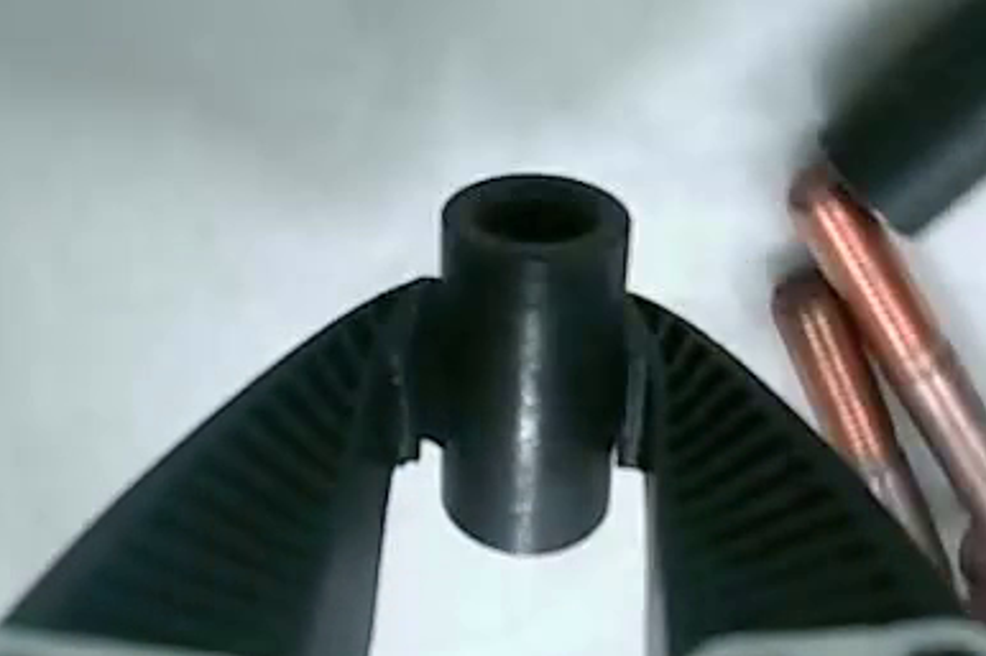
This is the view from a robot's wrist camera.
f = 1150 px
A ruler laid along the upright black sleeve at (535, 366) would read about 4 centimetres.
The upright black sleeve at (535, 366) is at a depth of 12 centimetres.
